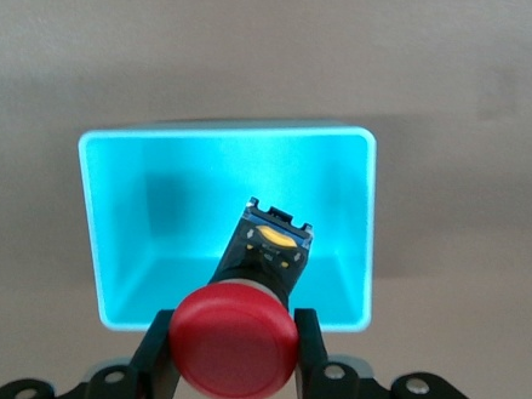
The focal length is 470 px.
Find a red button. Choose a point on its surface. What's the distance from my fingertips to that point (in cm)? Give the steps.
Where the fingertips would meet: pixel (237, 335), depth ≈ 16.4 cm
Red button: pixel (232, 334), depth ≈ 13.2 cm
Ahead = object depth − fingertip depth = 13.2 − 16.4 = -3.2 cm
Right of the fingertips ≈ 0.1 cm
Down from the fingertips ≈ -1.3 cm
Total distance = √(ahead² + right² + down²) = √((-3.2)² + 0.1² + (-1.3)²) = 3.5 cm
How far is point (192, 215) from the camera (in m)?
0.31
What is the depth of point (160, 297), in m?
0.28
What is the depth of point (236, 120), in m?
0.29
